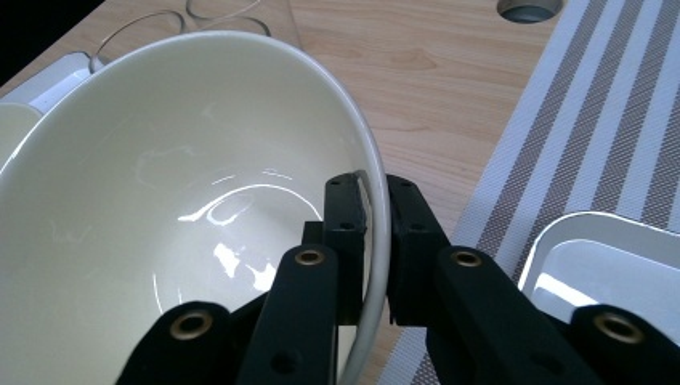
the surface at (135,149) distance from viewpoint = 16.9 cm
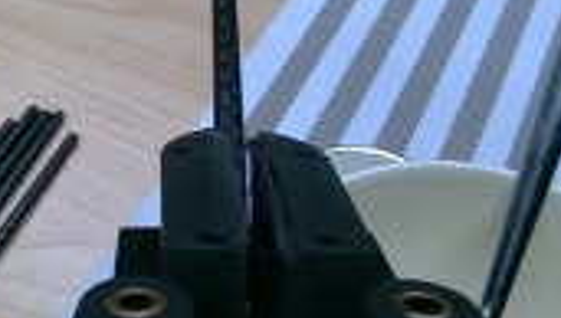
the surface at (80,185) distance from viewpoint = 24.3 cm
